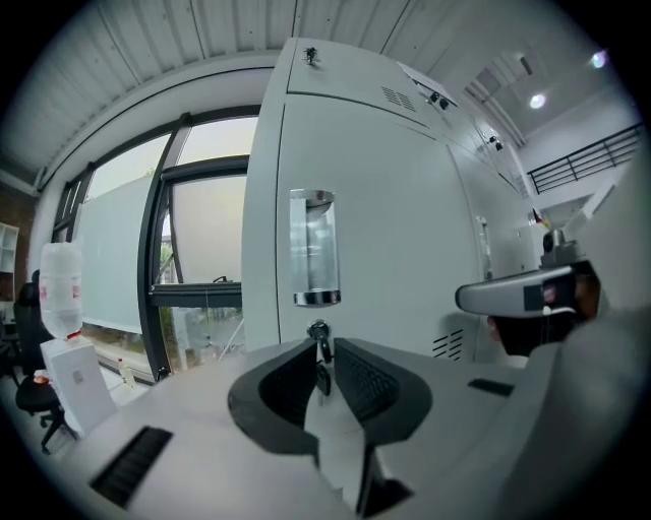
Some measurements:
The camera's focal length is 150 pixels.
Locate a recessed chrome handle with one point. 311,248
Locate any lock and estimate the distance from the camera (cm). 317,330, 12.3 centimetres
